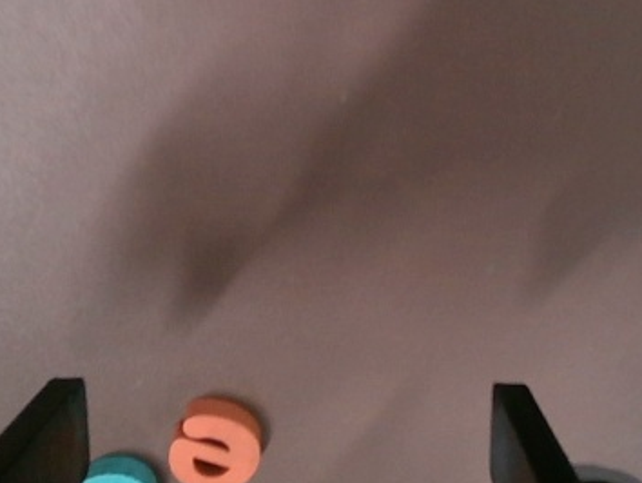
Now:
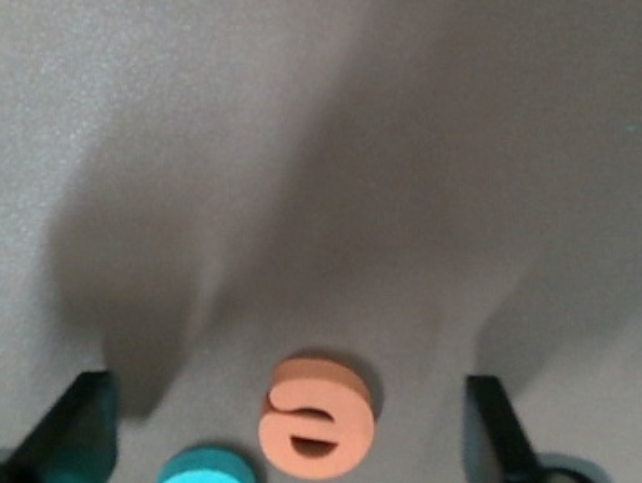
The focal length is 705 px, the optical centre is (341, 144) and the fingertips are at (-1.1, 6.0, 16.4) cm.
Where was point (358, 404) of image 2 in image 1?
[249, 439]
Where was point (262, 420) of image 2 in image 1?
[173, 443]
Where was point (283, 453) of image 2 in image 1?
[185, 469]
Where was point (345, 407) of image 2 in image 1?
[239, 441]
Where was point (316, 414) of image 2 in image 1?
[216, 444]
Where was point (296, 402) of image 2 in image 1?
[202, 432]
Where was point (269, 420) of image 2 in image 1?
[179, 443]
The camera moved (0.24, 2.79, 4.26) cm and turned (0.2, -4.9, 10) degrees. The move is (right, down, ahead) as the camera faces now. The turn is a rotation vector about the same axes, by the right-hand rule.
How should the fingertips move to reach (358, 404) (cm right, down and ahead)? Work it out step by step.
Same point in image 1: (249, 439)
Lens distortion: small
With the camera's turn undone = (249, 439) rotated by (-0.2, 4.9, -10) degrees = (362, 447)
Shift in y = 447 - 404 = 43 px
Pixels from centre = 447 - 144 = 303 px
Depth = (focal length · move down - pixels from centre · move ahead) / shift = (705 · 2.79 - 303 · 4.26) / 43 = (1966.95 - 1290.78) / 43 = 676.17 / 43 = 15.7 cm
Right of the camera = (x - centre x) · depth / focal length = (358 - 341) · 15.7 / 705 = 0.4 cm
Down from the camera = (y - centre y) · depth / focal length = (404 - 144) · 15.7 / 705 = 5.8 cm
From the fingertips = (right, down, depth) - fingertips = (0.4, 5.8, 15.7) - (-1.1, 6.0, 16.4) = (1.5, -0.2, -0.7) cm
Would the fingertips close on that exact spot? yes
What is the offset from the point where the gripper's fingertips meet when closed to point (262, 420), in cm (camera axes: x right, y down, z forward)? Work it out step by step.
Same point in image 1: (173, 443)
Lens distortion: small
With the camera's turn undone = (173, 443) rotated by (-0.2, 4.9, -10) degrees = (289, 461)
Shift in y = 461 - 420 = 41 px
Pixels from centre = 461 - 144 = 317 px
Depth = (focal length · move down - pixels from centre · move ahead) / shift = (705 · 2.79 - 317 · 4.26) / 41 = (1966.95 - 1350.42) / 41 = 616.53 / 41 = 15.0 cm
Right of the camera = (x - centre x) · depth / focal length = (262 - 341) · 15.0 / 705 = -1.7 cm
Down from the camera = (y - centre y) · depth / focal length = (420 - 144) · 15.0 / 705 = 5.9 cm
From the fingertips = (right, down, depth) - fingertips = (-1.7, 5.9, 15.0) - (-1.1, 6.0, 16.4) = (-0.6, -0.1, -1.4) cm
Would the fingertips close on that exact spot? yes
